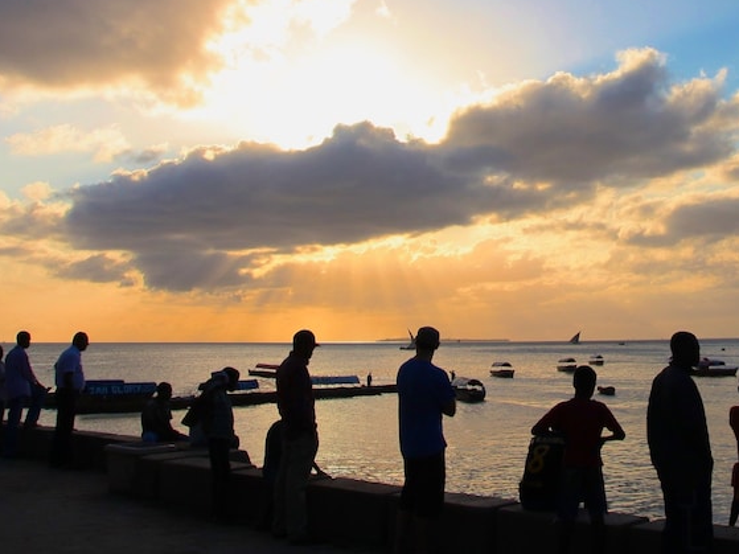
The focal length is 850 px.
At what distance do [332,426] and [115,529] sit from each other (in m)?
44.0

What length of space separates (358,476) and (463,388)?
144 ft

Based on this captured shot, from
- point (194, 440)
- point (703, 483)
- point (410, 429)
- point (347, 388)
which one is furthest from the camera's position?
point (347, 388)

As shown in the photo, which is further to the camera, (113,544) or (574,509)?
(113,544)

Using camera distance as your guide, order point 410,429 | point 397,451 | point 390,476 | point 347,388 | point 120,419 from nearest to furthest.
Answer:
point 410,429 → point 390,476 → point 397,451 → point 120,419 → point 347,388

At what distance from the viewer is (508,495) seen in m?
25.2

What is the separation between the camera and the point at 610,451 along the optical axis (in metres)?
38.4

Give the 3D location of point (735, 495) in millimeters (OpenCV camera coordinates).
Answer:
(2501, 1490, 5780)

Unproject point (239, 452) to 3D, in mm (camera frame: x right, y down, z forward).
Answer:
(-1766, 2411, 11910)

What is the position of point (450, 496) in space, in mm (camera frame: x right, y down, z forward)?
(720, 1943, 7616)

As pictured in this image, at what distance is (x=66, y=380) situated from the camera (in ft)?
41.0

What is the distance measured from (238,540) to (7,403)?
23.5 ft

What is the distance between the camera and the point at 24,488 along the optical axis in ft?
36.5

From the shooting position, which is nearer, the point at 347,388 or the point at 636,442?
the point at 636,442

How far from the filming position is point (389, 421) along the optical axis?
54.9 m

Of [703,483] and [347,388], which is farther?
[347,388]

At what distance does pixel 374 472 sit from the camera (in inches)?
1277

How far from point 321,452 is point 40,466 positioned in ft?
89.9

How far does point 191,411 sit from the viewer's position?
10.3 meters

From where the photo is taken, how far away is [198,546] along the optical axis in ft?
26.1

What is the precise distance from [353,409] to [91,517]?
5610cm

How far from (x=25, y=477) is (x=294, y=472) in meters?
5.66

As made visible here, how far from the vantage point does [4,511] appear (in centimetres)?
959
